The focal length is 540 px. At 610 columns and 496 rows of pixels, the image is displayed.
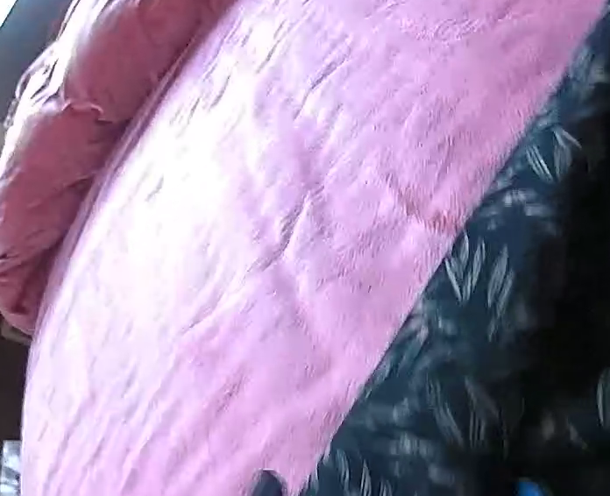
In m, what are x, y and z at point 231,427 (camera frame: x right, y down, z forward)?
(-0.032, 0.074, 0.219)

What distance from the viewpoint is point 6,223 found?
2.771ft

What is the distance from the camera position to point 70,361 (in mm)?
492

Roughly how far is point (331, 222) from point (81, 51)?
2.299 feet

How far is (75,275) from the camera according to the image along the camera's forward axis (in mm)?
623

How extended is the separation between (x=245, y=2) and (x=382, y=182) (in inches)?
18.81

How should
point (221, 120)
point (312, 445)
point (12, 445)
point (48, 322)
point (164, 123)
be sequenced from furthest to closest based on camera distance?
point (12, 445), point (48, 322), point (164, 123), point (221, 120), point (312, 445)

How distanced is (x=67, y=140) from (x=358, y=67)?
2.119 ft

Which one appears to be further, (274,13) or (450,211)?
(274,13)

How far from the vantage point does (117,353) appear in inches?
14.88

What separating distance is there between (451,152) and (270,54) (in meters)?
0.268

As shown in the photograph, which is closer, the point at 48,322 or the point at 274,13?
the point at 274,13

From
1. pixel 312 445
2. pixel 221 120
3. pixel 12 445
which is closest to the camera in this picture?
pixel 312 445

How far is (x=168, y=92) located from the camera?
25.83 inches

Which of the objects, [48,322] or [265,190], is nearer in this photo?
[265,190]

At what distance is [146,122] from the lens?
2.229 ft

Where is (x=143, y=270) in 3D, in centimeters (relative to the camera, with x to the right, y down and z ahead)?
(-12.4, 1.3, 40.4)

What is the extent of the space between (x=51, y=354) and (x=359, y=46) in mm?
500

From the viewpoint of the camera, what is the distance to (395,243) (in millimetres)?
191

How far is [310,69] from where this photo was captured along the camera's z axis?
336 mm

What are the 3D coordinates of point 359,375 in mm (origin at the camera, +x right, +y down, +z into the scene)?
(18, 42, 174)

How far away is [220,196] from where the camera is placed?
13.55 inches

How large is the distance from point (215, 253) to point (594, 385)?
238 millimetres
